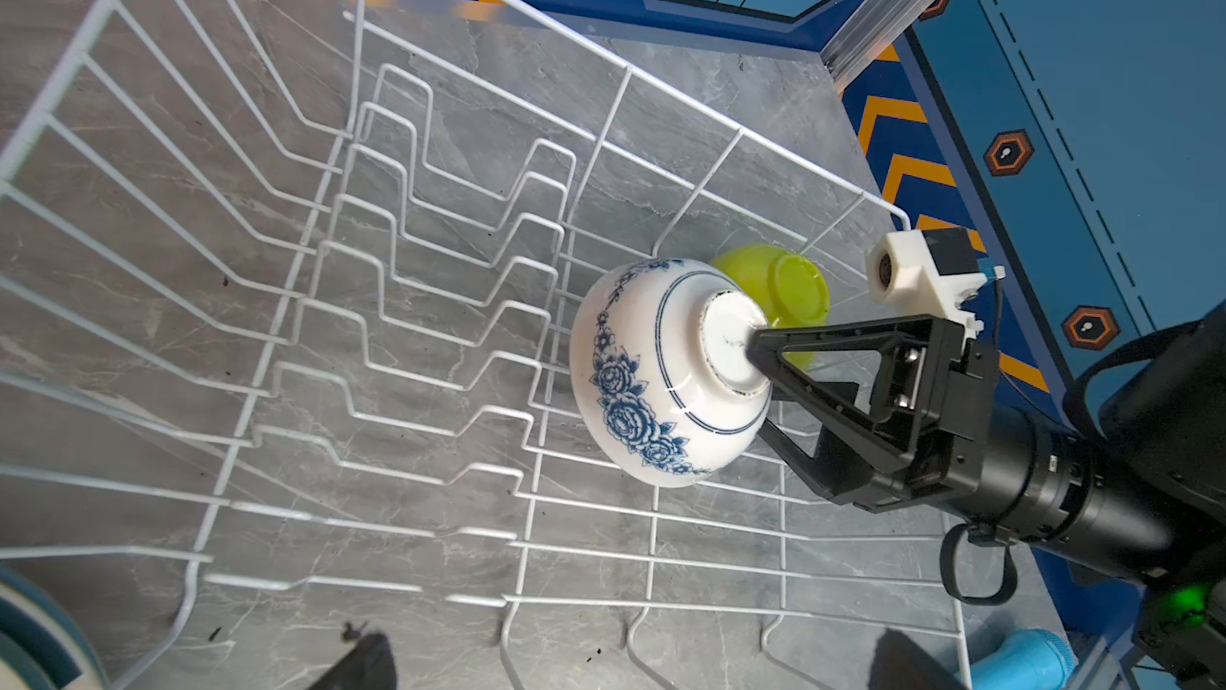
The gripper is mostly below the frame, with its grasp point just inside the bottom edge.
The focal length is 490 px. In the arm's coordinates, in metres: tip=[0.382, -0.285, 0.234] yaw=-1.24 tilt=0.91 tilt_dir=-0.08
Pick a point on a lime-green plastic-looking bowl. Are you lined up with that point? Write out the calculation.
Lime-green plastic-looking bowl: at (788, 284)
Spot straight below the gripper: (454, 606)
Gap right in the picture ≈ 0.190 m
Gap up in the picture ≈ 0.194 m
Picture right, in the arm's axes = (cos(yaw), sin(yaw)) = (cos(-1.24), sin(-1.24)) = (0.325, -0.946)
Picture up, in the arm's axes = (-sin(yaw), cos(yaw)) = (0.946, 0.325)
Move = gap right × picture right + gap up × picture up = 0.190 × (0.325, -0.946) + 0.194 × (0.946, 0.325) = (0.245, -0.117) m
New position = tip + move = (0.382, -0.285) + (0.245, -0.117) = (0.627, -0.402) m
Distance to move = √(0.245² + (-0.117)²) = 0.272 m
Lined up (within 0.02 m)? 0.272 ≥ 0.02, so no
